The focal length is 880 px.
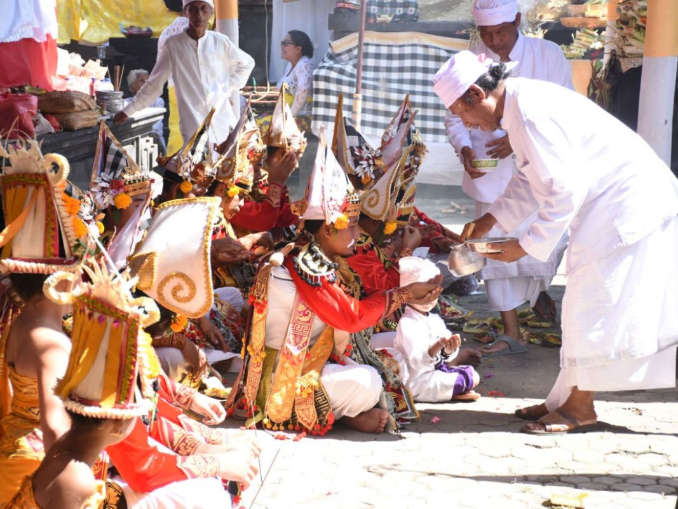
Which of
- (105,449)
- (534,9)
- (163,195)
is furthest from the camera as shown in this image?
(534,9)

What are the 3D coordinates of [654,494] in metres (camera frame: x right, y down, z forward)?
(1.40, 1.06, 3.90)

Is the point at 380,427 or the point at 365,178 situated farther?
the point at 365,178

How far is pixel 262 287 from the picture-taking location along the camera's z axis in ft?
14.9

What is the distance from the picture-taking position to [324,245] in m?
4.52

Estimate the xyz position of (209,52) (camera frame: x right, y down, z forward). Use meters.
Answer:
(-1.20, -1.87, 8.22)

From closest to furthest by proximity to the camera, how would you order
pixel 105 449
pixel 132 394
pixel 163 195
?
pixel 132 394
pixel 105 449
pixel 163 195

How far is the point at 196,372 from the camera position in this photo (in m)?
4.66

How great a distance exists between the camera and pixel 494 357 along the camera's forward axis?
19.4 feet

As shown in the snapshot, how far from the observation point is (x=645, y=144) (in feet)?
15.1

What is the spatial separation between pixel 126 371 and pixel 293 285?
221cm

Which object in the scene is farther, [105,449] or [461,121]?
[461,121]

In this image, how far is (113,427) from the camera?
233 cm

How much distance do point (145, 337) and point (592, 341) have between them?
254 cm

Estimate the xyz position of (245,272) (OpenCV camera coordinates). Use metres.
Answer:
(-0.64, 0.12, 6.03)

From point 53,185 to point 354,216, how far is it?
204 centimetres

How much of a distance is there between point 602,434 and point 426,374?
1023 millimetres

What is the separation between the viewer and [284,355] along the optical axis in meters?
4.50

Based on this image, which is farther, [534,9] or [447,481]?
[534,9]

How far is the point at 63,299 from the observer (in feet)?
7.79

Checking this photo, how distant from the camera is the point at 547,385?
5.43 m

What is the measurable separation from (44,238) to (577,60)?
10996mm

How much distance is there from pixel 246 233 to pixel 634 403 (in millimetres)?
2769
